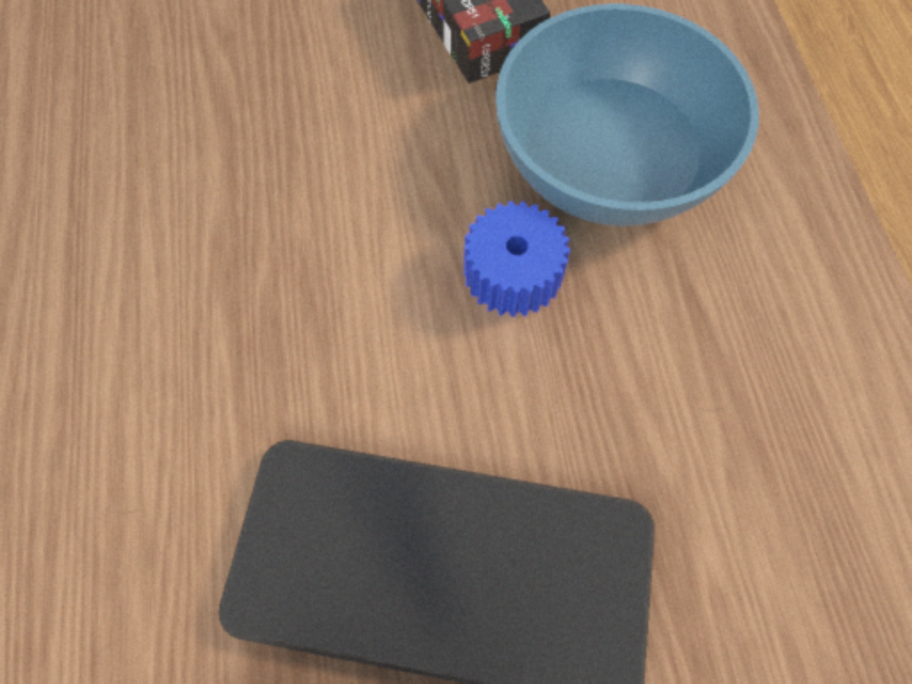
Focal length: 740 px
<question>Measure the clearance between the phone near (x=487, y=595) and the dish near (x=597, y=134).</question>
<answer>0.115 m</answer>
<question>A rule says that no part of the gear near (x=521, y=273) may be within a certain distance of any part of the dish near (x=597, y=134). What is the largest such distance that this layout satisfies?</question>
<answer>0.006 m</answer>
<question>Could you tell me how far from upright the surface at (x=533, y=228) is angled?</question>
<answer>89°</answer>
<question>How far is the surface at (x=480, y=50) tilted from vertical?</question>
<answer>0°</answer>
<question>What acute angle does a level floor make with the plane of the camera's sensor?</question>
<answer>24°</answer>
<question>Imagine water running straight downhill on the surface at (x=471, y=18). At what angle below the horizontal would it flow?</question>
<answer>1°</answer>
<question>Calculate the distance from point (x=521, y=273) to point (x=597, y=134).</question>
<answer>0.100 m</answer>
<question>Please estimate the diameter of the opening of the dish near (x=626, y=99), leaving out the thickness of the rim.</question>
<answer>0.108 m</answer>
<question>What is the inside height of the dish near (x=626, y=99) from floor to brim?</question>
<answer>0.032 m</answer>
